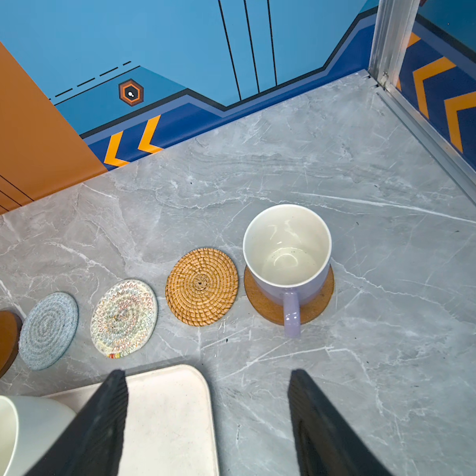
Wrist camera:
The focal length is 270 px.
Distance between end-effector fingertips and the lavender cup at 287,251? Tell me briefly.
Roughly 0.262 m.

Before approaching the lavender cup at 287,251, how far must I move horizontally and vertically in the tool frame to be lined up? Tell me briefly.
Go 0.099 m right and 0.087 m down.

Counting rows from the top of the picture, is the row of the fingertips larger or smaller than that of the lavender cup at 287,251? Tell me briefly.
The row number is larger for the fingertips.

